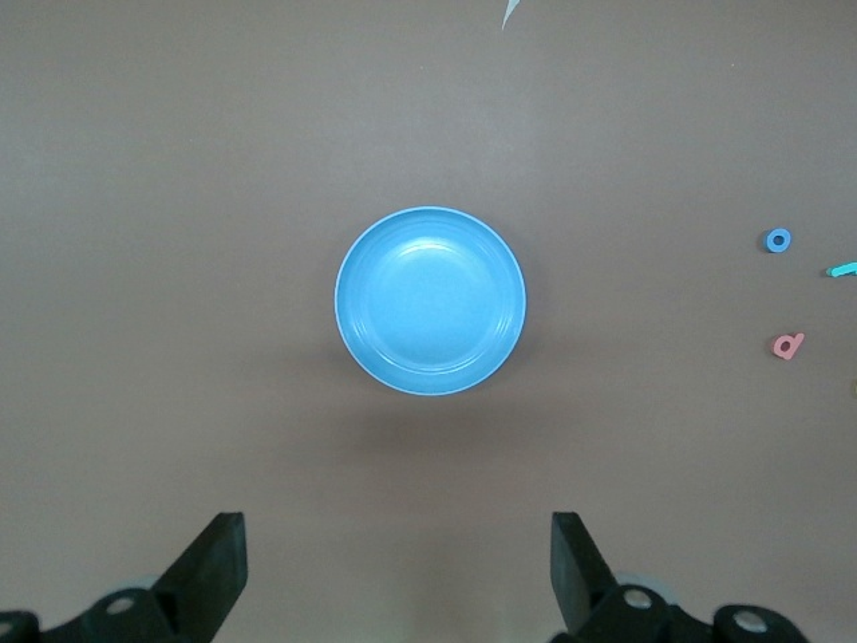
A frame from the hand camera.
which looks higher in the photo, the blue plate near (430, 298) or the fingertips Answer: The blue plate near (430, 298).
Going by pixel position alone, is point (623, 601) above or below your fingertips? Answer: Below.
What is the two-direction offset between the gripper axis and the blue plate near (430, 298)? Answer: 0.007m to the right; 0.059m up.
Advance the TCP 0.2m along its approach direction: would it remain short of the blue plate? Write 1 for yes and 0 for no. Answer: 1
